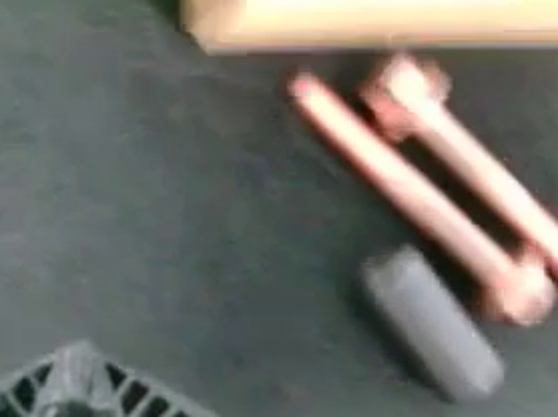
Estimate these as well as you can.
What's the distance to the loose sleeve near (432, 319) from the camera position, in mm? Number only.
205
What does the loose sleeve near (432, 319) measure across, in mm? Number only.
18
